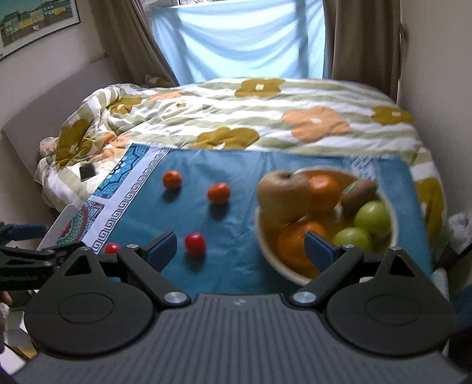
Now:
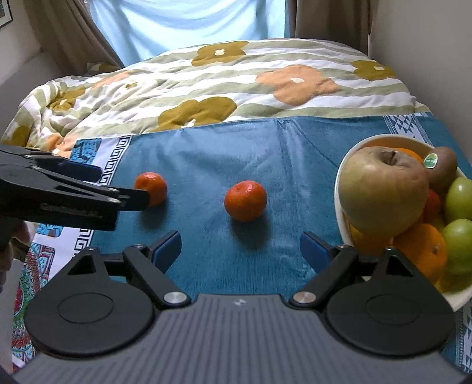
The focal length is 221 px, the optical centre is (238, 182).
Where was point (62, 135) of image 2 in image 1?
[117, 134]
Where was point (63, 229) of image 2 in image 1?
[113, 195]
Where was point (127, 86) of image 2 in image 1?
[177, 105]
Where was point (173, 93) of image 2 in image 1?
[213, 119]
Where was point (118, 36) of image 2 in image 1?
[175, 55]
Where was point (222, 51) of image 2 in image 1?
[261, 86]
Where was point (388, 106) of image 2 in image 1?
[389, 150]
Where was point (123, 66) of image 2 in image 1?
[178, 84]
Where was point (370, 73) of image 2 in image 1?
[386, 118]
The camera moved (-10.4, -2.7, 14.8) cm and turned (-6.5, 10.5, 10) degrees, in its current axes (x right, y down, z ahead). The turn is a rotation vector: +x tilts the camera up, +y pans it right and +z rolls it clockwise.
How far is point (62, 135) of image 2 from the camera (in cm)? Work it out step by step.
Same point in image 1: (117, 134)
Lens distortion: too large to triangulate
Depth ≈ 74.4 cm
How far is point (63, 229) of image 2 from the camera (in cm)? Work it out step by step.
Same point in image 1: (113, 195)
Lens distortion: too large to triangulate
Depth ≈ 21.9 cm
